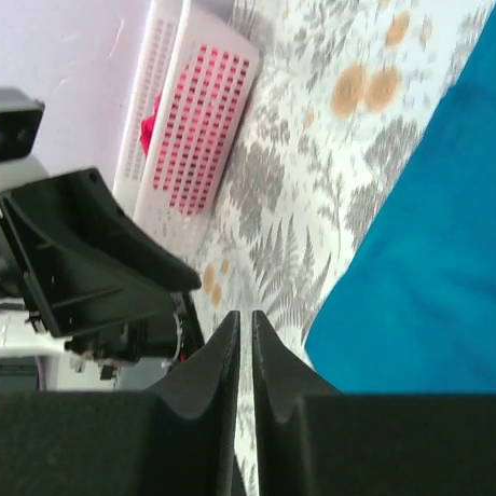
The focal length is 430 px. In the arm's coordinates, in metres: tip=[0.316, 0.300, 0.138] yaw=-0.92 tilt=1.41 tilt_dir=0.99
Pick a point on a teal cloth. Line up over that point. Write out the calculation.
Teal cloth: pixel (463, 295)
Spot straight below the gripper: (469, 340)
Offset right in the image ~ 0.000 m
Offset up in the image ~ 0.021 m
Image right, in the arm's axes = (cos(yaw), sin(yaw)) = (cos(-0.92), sin(-0.92)) = (0.606, -0.796)
Image up, in the arm's axes = (-sin(yaw), cos(yaw)) = (0.796, 0.606)
Move = offset right * image right + offset up * image up = 0.000 * (0.606, -0.796) + 0.021 * (0.796, 0.606) = (0.017, 0.013) m
New position = tip + move = (0.316, 0.300) + (0.017, 0.013) = (0.333, 0.313) m
Length of the move = sqrt(0.017**2 + 0.013**2) = 0.021 m
Lined up to begin with (within 0.02 m)? 0.021 >= 0.02, so no
